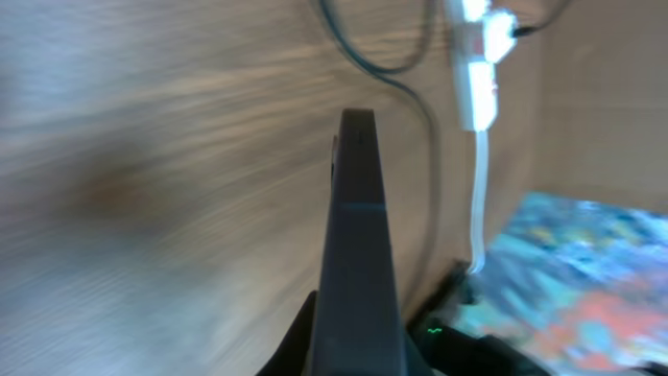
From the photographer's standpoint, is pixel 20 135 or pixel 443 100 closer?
pixel 20 135

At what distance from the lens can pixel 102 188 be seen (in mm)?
178

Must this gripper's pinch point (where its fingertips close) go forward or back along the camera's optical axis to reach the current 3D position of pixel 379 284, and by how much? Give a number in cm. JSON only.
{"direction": "back", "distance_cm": 2.7}

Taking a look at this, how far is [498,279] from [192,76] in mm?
1073

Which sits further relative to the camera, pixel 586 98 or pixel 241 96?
pixel 586 98

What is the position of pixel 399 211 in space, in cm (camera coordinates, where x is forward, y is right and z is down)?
(39.9, 7.5, 2.6)

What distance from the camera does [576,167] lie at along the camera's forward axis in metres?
0.761

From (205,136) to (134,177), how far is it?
4.8 cm

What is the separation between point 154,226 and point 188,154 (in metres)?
0.047

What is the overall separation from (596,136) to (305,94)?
727mm

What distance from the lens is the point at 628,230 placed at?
0.760 meters

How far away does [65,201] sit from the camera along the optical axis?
0.550 ft

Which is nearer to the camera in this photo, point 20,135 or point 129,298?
point 20,135

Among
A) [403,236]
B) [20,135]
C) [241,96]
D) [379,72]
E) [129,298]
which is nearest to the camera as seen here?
[20,135]

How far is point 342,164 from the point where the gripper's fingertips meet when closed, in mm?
41

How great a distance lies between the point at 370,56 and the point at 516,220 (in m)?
0.801

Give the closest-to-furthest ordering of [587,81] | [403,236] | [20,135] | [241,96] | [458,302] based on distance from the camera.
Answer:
[20,135], [241,96], [403,236], [458,302], [587,81]

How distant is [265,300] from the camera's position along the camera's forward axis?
0.274 meters

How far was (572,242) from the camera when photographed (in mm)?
852

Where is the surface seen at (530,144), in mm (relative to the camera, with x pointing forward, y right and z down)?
(755, 439, -100)

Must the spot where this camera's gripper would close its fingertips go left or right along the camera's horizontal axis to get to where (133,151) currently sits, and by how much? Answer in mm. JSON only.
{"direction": "left", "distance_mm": 110}

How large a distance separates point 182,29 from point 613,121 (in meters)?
0.814

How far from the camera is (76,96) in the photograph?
0.164 metres

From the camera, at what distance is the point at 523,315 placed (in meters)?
1.027

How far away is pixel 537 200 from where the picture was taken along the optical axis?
2.859ft

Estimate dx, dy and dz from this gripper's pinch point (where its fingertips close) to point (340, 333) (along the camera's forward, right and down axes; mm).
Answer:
(-36, 2, -9)

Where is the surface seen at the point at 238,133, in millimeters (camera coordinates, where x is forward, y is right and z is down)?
(231, -66, -38)
